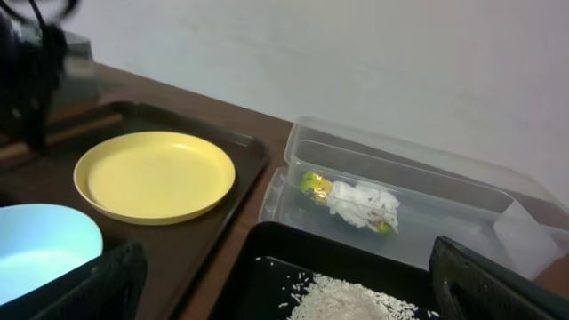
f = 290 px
Q1. Figure out the distance from the fingertips to the green wrapper at (313, 183). Answer in metres.
A1. 0.283 m

Q2. Report fingertip-to-pale yellow plate at (156, 174) range. Answer in metres.
A2. 0.327 m

